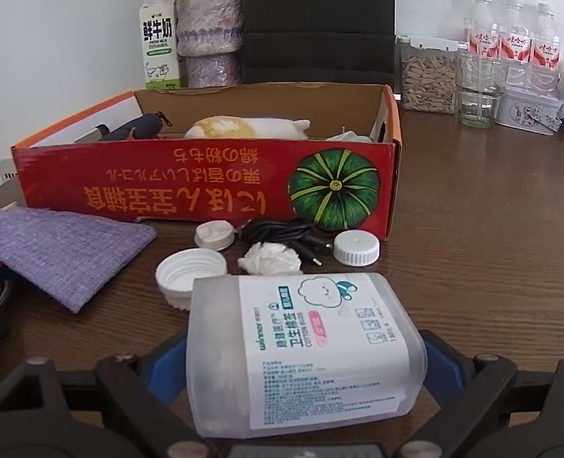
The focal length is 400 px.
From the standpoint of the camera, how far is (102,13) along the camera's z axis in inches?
30.15

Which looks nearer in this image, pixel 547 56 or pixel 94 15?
pixel 547 56

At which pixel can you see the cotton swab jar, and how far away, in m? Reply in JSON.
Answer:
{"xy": [303, 352], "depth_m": 0.111}

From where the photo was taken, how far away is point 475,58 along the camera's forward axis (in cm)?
52.9

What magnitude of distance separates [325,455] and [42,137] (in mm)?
387

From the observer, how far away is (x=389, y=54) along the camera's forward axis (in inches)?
22.28

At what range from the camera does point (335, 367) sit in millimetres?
109

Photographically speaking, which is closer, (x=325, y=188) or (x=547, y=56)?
(x=325, y=188)

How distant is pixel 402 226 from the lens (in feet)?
0.93

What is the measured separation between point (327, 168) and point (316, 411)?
0.16m

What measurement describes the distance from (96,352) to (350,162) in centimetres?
18.3

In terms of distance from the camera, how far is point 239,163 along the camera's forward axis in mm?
254

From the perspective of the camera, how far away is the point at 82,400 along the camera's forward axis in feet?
0.27

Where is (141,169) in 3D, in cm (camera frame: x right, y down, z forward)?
(-10.1, -4.3, 27.1)

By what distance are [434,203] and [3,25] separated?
4.059 ft

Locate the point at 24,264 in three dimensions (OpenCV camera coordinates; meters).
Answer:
(-0.166, 0.022, 0.217)

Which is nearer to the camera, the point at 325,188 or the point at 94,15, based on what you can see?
the point at 325,188

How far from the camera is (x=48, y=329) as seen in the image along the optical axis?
202 mm

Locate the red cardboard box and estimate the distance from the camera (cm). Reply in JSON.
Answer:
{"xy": [203, 186], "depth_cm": 26.8}
